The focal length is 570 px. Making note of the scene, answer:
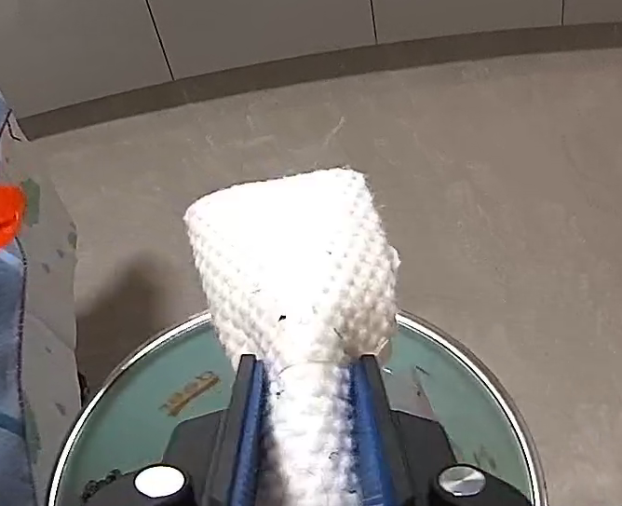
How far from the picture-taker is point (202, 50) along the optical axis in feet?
3.595

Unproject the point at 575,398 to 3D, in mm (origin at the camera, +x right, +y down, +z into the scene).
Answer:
(326, 180, 640)

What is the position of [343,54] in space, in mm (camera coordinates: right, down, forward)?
(67, -402, 1122)

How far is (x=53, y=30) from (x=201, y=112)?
36.5cm

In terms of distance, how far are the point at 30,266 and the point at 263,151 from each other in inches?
24.33

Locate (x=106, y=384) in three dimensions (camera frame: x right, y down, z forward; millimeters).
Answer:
(-98, 64, 261)

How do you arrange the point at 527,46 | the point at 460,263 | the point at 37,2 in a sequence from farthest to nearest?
the point at 527,46 > the point at 37,2 > the point at 460,263

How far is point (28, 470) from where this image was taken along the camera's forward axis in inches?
9.22

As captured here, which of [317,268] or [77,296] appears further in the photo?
[77,296]

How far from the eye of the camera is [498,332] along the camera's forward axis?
2.377 ft

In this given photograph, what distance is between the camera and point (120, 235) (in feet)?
3.194

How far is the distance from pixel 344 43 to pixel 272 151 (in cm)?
27.5

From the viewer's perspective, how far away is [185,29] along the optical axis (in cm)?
105.8

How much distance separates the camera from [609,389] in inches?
25.04

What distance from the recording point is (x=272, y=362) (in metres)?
0.115

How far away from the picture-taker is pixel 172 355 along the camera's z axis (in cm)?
27.7

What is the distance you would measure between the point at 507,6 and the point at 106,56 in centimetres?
82.8

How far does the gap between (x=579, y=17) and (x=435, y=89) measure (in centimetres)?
36.7

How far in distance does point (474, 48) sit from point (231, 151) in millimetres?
545

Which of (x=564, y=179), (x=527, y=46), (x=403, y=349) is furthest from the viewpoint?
(x=527, y=46)

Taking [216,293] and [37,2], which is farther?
[37,2]

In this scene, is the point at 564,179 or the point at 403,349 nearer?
the point at 403,349

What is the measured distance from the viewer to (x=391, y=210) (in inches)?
35.70
